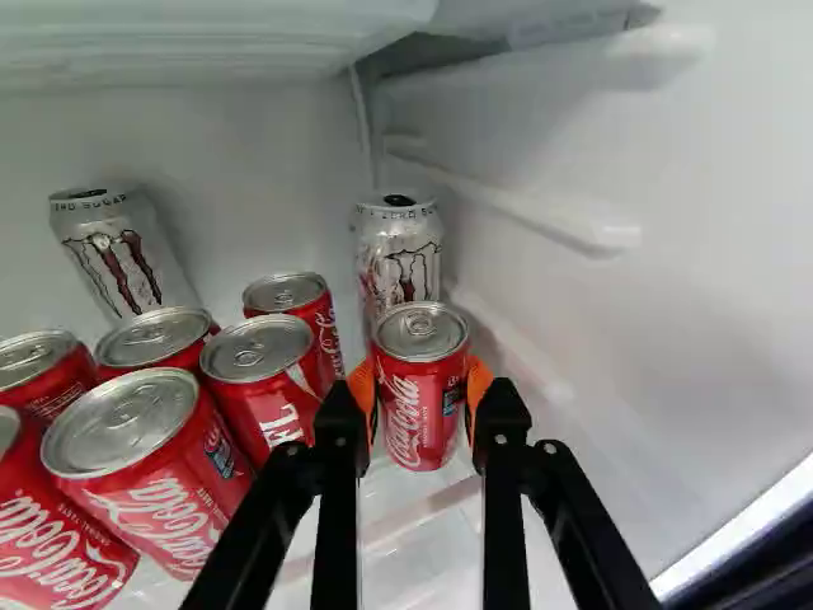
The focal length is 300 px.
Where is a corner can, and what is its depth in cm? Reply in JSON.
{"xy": [400, 261], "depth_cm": 19.4}
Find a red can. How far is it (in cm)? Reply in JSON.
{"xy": [409, 417], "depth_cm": 15.6}
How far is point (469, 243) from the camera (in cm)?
20.8
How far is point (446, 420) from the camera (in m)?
0.16
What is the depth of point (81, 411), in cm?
11.6
